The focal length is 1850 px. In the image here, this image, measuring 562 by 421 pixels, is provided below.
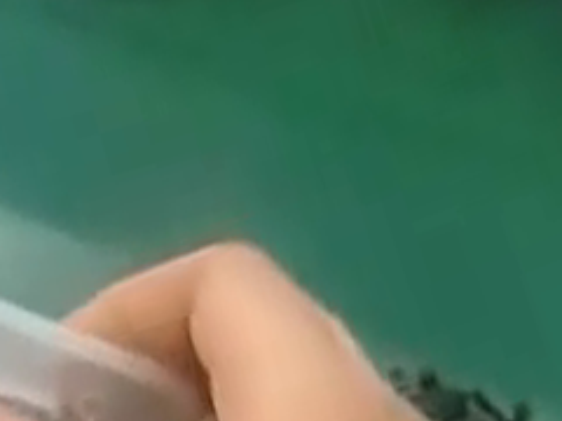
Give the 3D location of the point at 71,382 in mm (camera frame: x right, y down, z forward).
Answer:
(-35, 29, 315)

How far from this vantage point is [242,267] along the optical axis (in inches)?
11.91

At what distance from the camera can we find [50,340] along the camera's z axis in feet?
1.030

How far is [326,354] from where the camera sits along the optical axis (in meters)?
0.288

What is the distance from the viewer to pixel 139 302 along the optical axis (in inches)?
12.24

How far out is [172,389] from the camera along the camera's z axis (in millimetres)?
313

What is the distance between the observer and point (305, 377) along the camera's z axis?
283 mm

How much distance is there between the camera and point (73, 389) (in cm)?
31.5

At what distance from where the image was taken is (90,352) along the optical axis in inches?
12.34

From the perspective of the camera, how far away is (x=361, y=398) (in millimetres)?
286
